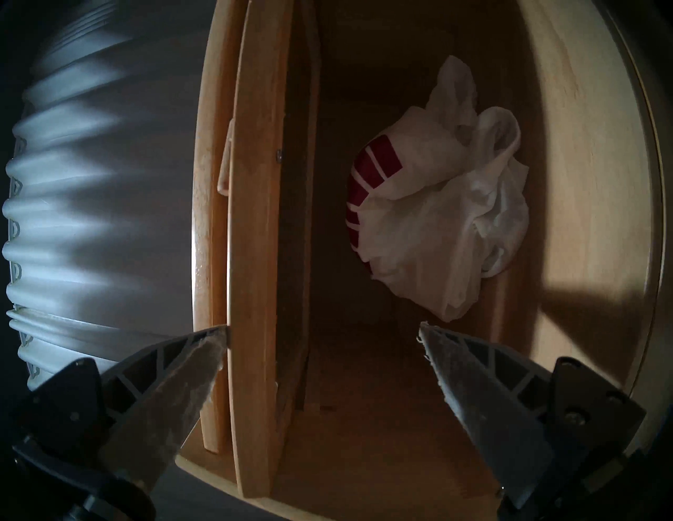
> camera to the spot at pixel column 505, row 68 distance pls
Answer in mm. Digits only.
151
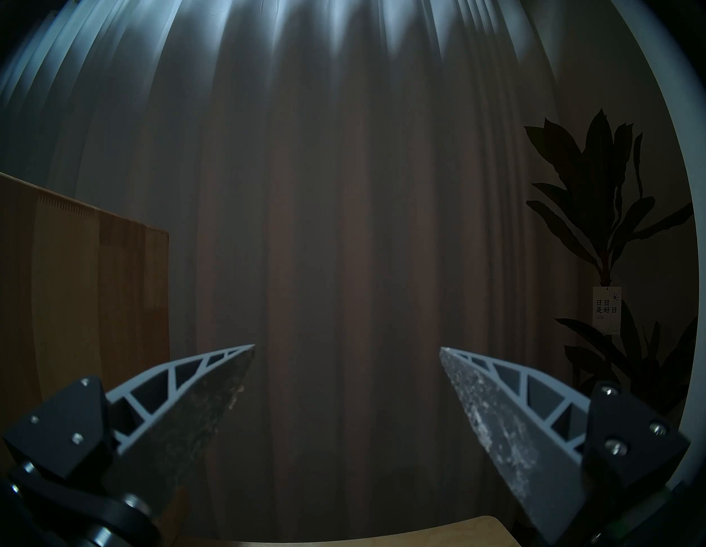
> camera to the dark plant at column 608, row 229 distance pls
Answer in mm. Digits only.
659
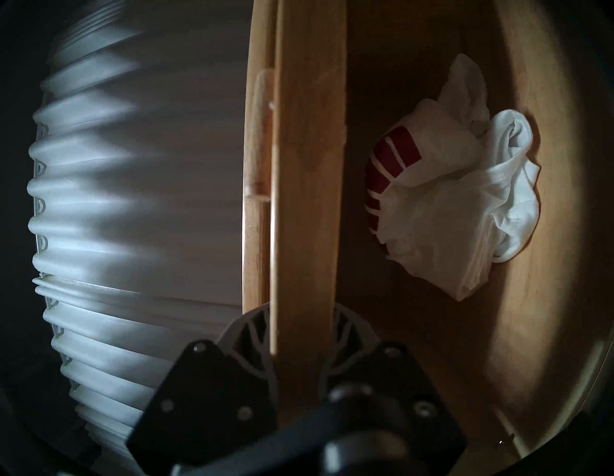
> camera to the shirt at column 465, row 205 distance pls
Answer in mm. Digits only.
175
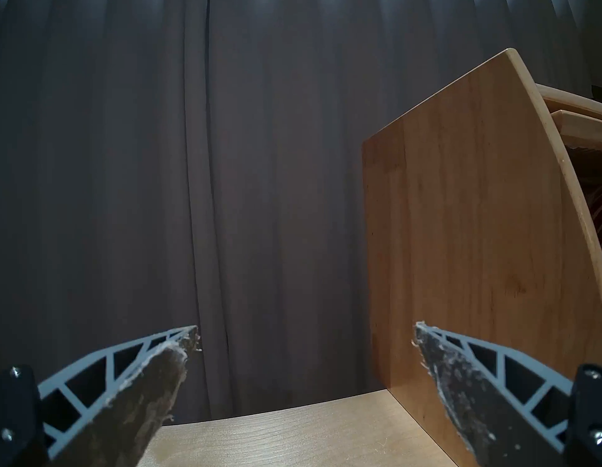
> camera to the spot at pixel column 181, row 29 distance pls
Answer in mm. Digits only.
891
